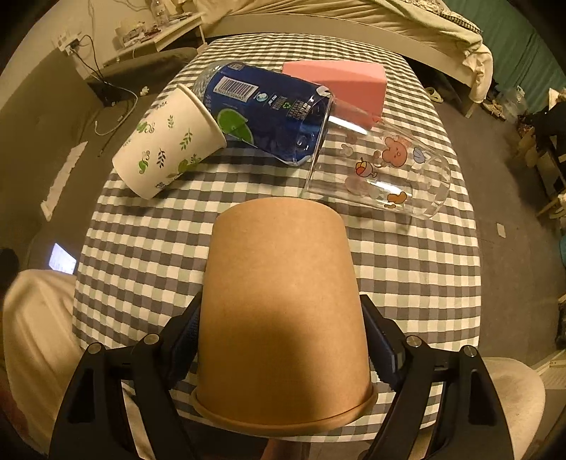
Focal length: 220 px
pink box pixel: (340,85)
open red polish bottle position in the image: Not found.
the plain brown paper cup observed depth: 6.8 centimetres.
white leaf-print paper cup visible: Yes.
